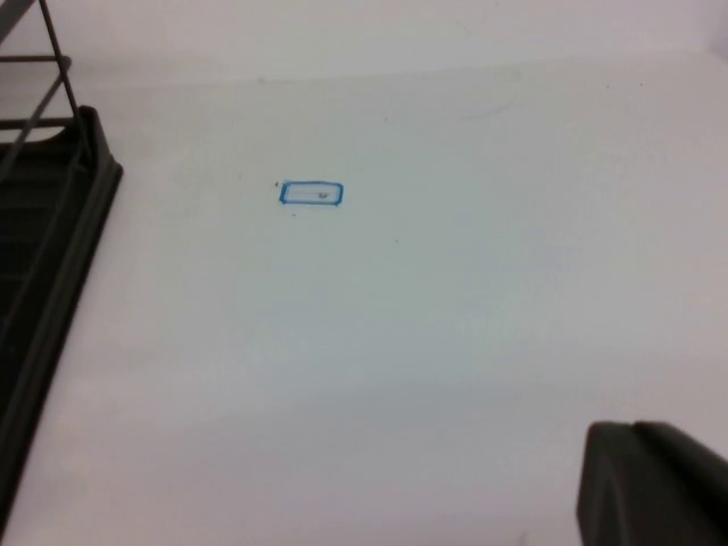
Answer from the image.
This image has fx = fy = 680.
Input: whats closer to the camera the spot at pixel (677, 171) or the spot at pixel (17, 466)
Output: spot at pixel (17, 466)
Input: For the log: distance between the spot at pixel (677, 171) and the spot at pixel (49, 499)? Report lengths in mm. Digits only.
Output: 388
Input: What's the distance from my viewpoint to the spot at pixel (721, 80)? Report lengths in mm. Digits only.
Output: 513
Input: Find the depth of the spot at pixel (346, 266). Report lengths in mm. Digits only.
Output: 367
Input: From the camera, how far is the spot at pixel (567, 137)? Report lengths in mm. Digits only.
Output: 456
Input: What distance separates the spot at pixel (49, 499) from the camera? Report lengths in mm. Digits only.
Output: 257
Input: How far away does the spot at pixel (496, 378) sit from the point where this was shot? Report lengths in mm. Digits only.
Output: 310
